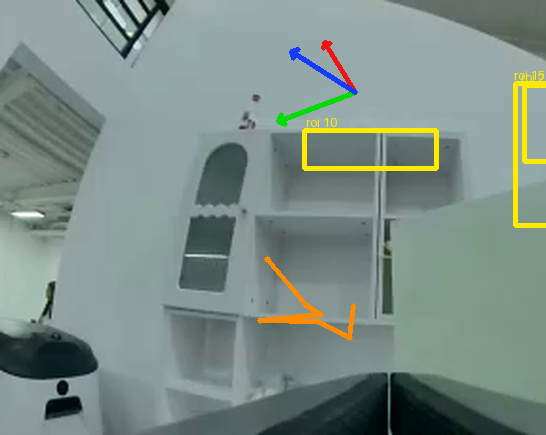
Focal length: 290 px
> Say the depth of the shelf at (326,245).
42.9 in
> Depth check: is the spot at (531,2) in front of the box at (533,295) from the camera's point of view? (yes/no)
No
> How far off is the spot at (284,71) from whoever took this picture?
59.4 in
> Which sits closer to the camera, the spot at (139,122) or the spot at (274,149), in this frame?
The spot at (274,149)
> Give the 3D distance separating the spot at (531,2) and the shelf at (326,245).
152.4 in
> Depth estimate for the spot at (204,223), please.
40.3 in
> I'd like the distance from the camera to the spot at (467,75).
44.9 in
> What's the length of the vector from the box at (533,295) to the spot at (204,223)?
38.3 in
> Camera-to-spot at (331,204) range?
44.7 in
